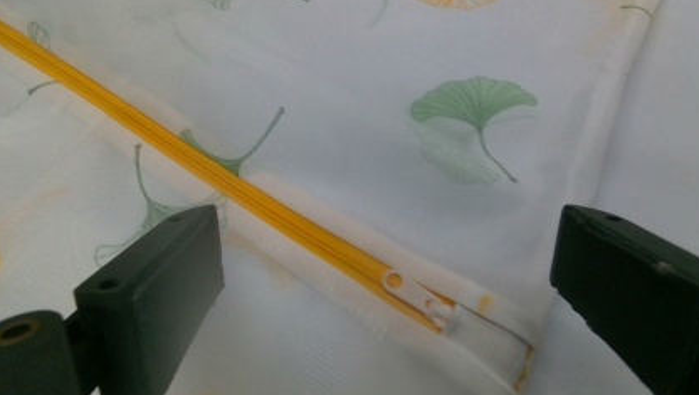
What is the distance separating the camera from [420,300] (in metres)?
0.131

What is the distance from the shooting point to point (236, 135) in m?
0.170

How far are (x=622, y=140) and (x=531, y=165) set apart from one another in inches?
1.67

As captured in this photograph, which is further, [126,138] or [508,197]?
[126,138]

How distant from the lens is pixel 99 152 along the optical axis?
171 mm

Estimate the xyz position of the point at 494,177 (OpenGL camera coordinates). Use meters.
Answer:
(0.061, 0.008, -0.151)

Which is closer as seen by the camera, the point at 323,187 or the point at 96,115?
the point at 323,187

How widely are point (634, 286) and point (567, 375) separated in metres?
0.067

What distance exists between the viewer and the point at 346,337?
0.128 meters

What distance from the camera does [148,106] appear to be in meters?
0.182

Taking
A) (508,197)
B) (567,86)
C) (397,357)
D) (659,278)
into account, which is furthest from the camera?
(567,86)

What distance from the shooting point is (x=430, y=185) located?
152mm

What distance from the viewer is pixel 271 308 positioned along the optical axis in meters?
0.134

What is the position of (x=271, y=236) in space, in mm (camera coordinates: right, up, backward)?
(-31, -15, -146)

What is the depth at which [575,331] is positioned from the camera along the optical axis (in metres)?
0.120

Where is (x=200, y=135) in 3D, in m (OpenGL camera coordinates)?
(-0.070, 0.029, -0.172)

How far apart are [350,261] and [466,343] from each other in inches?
1.95

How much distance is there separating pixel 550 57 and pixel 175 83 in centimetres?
19.0

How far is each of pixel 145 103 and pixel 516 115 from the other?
0.180 m

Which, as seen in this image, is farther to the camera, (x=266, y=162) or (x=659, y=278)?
(x=266, y=162)

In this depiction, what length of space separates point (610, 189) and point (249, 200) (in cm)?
14.8

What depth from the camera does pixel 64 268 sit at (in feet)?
0.479

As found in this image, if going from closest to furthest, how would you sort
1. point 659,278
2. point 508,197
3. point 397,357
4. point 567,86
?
point 659,278, point 397,357, point 508,197, point 567,86
